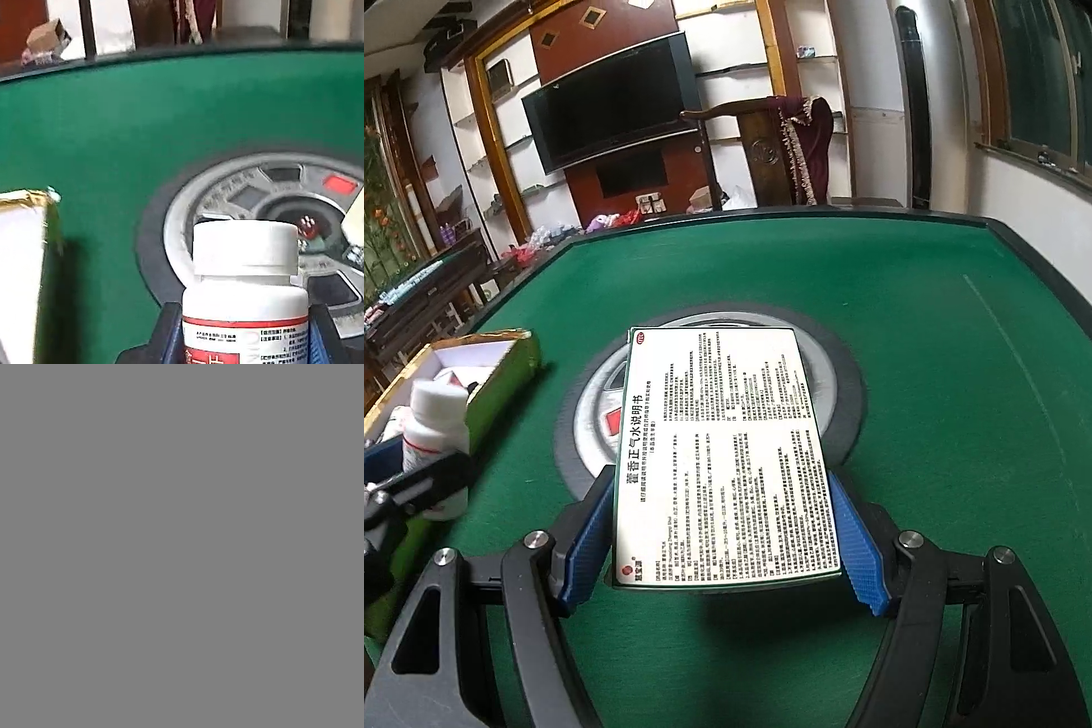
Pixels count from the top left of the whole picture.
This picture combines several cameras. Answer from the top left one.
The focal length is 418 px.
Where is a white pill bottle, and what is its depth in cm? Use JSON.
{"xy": [244, 343], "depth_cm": 9.5}
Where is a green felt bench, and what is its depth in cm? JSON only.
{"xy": [88, 155], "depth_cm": 35.8}
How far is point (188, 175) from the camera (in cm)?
33.3
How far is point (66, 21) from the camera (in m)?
1.86
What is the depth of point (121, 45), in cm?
179.5
